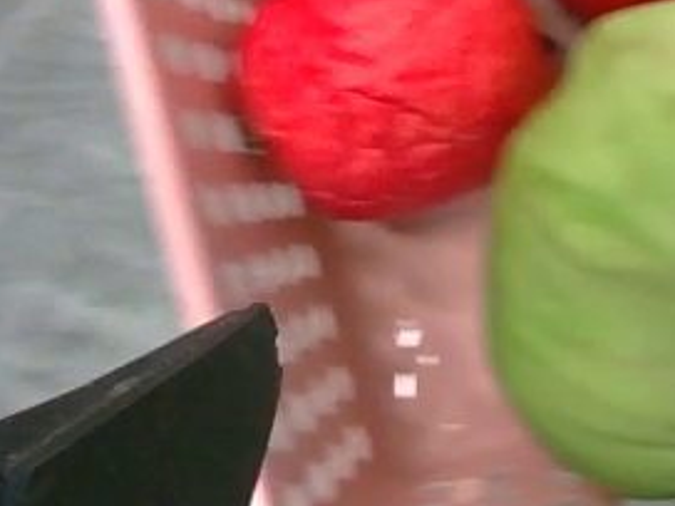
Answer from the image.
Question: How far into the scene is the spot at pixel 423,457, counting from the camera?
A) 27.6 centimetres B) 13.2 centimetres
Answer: A

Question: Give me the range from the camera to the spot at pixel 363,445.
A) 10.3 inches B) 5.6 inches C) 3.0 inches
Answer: A

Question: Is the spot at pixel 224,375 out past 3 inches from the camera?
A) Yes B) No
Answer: A

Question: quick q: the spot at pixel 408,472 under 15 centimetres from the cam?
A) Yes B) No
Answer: B

